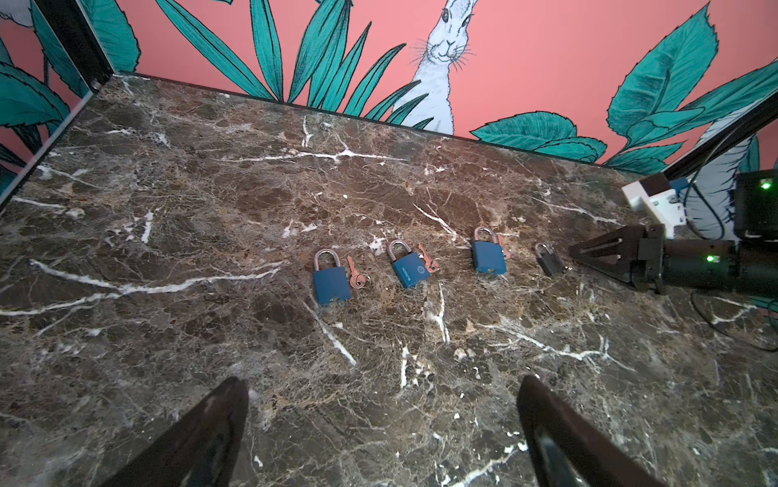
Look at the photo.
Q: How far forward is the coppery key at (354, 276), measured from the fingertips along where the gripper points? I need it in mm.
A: 218mm forward.
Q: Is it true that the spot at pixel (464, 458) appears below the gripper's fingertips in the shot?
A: Yes.
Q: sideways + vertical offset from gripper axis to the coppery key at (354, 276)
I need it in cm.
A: It's 2.9cm left and 10.5cm down.
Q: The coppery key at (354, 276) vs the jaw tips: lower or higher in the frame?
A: In the frame, the coppery key at (354, 276) appears higher than the jaw tips.
